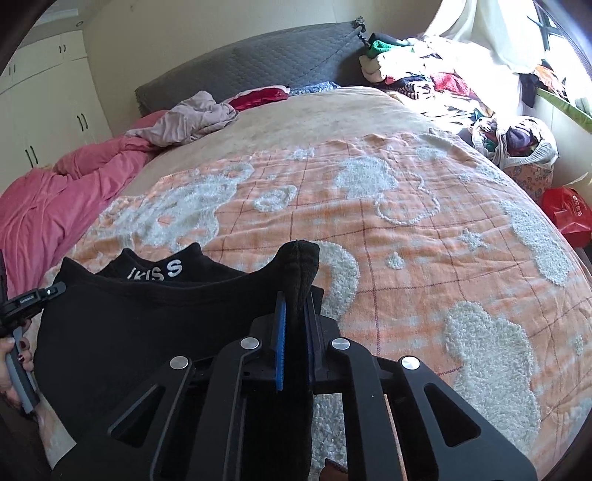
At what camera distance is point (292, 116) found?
76.2 centimetres

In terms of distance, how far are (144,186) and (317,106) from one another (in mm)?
763

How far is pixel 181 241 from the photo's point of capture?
289 millimetres

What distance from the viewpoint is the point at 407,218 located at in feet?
0.73

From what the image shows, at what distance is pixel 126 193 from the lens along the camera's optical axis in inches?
23.87

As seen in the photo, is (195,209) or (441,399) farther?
(195,209)

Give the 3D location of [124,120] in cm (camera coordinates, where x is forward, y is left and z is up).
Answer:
(176.1, 194.6, 139.5)

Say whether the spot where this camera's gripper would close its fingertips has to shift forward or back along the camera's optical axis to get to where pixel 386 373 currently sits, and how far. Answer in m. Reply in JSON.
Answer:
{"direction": "back", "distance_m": 0.066}

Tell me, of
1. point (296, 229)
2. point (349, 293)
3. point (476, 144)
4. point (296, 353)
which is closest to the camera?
point (296, 353)

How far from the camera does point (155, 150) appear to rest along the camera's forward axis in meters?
0.93

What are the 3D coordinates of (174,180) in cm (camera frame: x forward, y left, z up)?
(48.7, 29.3, 15.3)

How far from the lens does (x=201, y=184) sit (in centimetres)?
42.3

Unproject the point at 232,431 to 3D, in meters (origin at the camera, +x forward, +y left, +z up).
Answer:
(0.039, 0.015, -0.045)

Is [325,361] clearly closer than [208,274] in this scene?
Yes

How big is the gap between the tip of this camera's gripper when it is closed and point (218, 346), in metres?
0.07

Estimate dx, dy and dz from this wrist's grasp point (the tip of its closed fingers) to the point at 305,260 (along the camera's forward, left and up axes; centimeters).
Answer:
(0.2, -0.5, 2.6)

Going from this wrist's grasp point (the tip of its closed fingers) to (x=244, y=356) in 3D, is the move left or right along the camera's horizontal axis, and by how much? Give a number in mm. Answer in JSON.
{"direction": "left", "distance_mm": 18}

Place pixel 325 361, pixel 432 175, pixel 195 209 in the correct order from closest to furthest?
pixel 325 361
pixel 432 175
pixel 195 209

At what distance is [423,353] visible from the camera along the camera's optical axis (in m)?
0.12

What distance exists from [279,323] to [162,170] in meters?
0.77

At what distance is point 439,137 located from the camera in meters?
0.37

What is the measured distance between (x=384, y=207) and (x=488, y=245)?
128 mm

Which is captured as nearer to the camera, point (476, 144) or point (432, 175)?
point (432, 175)

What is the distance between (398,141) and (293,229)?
318 millimetres

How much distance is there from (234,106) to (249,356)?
1588 mm

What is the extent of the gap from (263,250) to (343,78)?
1.78 meters

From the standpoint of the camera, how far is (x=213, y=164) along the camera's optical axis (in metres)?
0.50
